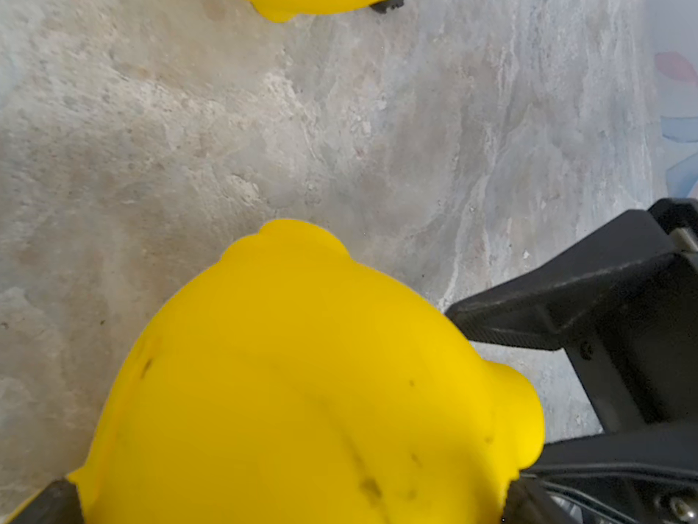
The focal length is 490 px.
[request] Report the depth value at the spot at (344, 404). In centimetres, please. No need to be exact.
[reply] 9 cm.
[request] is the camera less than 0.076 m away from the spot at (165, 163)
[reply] No.
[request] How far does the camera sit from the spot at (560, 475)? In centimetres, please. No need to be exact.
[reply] 15 cm.
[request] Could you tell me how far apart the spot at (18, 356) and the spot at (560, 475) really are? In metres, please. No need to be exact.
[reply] 0.15 m.
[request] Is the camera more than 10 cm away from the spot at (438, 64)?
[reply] Yes.
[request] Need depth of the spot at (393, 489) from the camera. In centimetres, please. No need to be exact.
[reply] 9 cm.
